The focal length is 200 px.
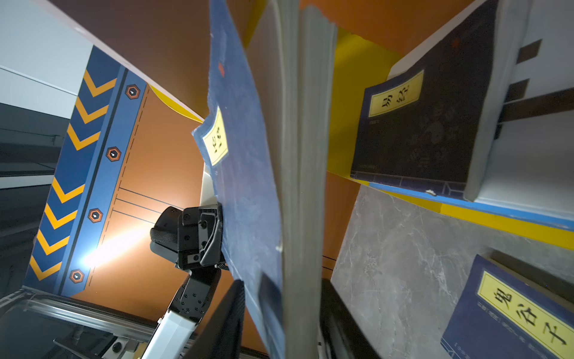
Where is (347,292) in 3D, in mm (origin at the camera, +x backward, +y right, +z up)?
(-537, 180, -295)

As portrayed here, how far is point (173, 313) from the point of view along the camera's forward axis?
32.0cm

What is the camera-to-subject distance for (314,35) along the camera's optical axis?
0.060 meters

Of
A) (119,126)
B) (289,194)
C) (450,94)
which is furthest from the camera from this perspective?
(119,126)

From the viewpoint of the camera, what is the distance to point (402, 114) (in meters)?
0.230

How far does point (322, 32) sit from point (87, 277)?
95.7 cm

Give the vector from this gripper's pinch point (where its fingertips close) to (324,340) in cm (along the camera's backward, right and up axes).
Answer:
(1.1, 1.9, -1.4)

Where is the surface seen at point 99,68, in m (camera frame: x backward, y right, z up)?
(-0.636, -0.570, 0.312)

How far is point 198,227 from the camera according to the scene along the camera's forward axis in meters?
0.253

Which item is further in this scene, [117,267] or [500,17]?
[117,267]

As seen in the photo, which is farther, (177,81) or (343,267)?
(343,267)

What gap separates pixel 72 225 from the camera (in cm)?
65.3

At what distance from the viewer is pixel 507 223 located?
0.244 m

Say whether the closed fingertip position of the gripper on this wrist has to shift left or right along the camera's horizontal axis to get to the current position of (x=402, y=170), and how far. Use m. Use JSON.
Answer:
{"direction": "right", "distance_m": 0.125}

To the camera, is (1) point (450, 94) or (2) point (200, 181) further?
(2) point (200, 181)

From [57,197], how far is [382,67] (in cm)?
96.1

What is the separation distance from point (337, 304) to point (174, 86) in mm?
169

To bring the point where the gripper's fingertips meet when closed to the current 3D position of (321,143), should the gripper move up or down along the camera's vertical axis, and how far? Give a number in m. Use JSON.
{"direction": "up", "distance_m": 0.060}

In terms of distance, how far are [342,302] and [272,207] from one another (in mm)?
44

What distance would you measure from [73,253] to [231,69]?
913 mm

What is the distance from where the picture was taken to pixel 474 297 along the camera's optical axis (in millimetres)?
250

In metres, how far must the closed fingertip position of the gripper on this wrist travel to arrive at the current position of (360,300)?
0.481

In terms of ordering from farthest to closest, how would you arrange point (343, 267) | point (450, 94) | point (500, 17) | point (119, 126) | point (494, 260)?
point (119, 126), point (343, 267), point (494, 260), point (450, 94), point (500, 17)

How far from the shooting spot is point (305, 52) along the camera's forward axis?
60 mm

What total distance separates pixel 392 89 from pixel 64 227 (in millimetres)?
967

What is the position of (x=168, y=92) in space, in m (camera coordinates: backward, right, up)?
(-0.152, -0.084, 0.057)

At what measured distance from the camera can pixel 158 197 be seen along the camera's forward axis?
66.9 centimetres
